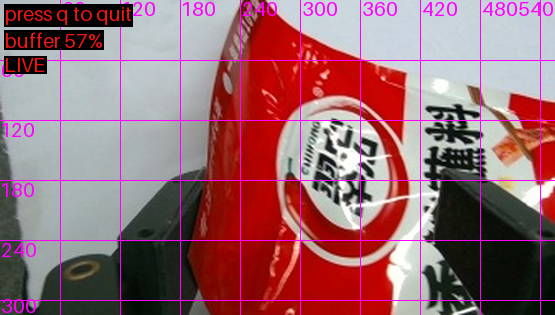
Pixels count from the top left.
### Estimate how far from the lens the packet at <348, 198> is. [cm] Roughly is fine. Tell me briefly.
16 cm or so.

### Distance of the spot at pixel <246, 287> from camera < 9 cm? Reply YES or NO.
NO

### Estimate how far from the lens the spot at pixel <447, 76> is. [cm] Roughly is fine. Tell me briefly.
22 cm from the camera.

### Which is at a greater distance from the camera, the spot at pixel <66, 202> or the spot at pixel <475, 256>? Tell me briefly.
The spot at pixel <66, 202>.

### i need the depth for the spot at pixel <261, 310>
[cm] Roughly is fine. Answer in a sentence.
The depth is 12 cm.

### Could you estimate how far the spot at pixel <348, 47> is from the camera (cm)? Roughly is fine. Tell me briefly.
Roughly 23 cm from the viewpoint.

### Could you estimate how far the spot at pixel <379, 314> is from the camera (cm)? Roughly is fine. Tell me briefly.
13 cm, roughly.

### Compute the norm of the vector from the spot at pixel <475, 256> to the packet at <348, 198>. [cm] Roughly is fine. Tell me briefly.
Around 7 cm, point to point.

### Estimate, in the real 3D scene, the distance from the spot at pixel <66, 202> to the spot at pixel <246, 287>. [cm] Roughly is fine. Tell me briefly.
Straight line: 8 cm.

